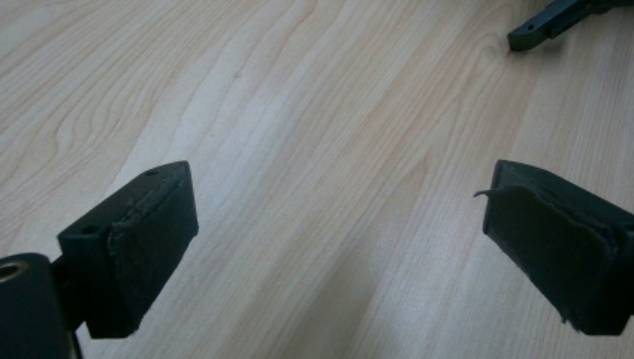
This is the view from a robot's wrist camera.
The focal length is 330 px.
Check which of the surface at (x=461, y=94) and the surface at (x=289, y=195) is farther from the camera.
Answer:
the surface at (x=461, y=94)
Compare the depth of the surface at (x=148, y=205) and the surface at (x=592, y=163); which is closer to the camera?
Answer:
the surface at (x=148, y=205)
What's the front-to-back distance from the surface at (x=68, y=120) to the surface at (x=437, y=30), relative to the camera, in mm? No need to be exact.
Answer:
about 53mm
Range to the surface at (x=524, y=160), in mm? No need to be exact.
Answer:
about 178mm
Say how far the surface at (x=289, y=195) is from the surface at (x=461, y=94). Report lengths in mm. No need to be exact.
Answer:
about 121mm
